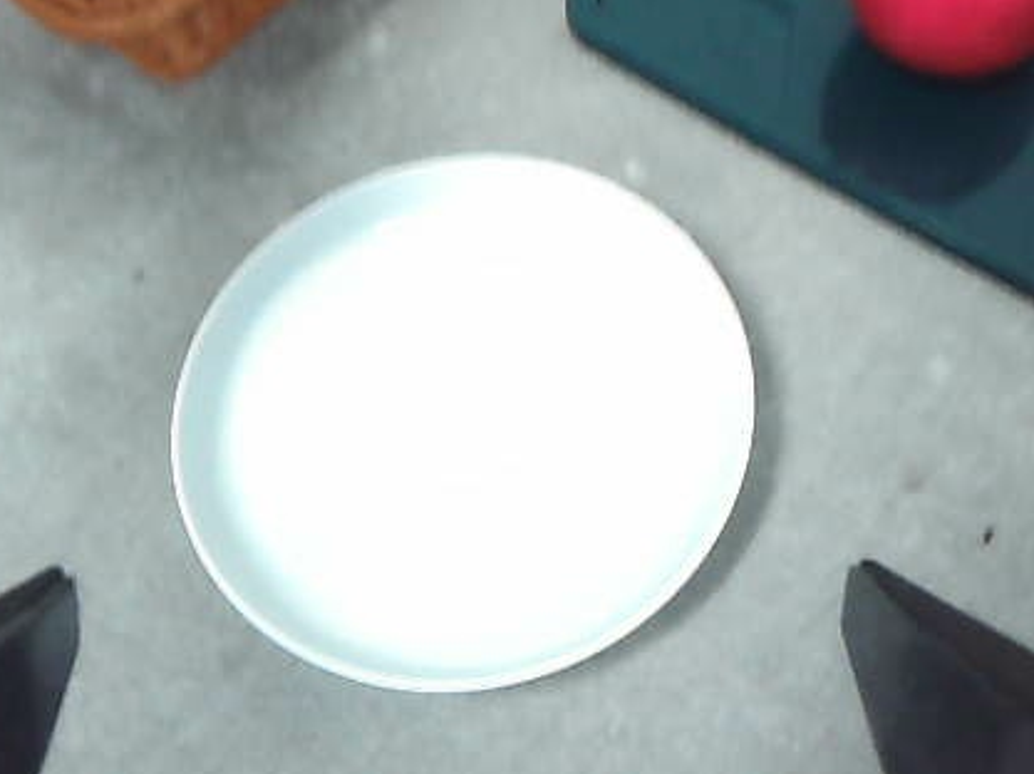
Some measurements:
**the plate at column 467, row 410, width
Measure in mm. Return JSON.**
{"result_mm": 183}

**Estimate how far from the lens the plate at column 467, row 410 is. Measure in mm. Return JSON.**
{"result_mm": 368}

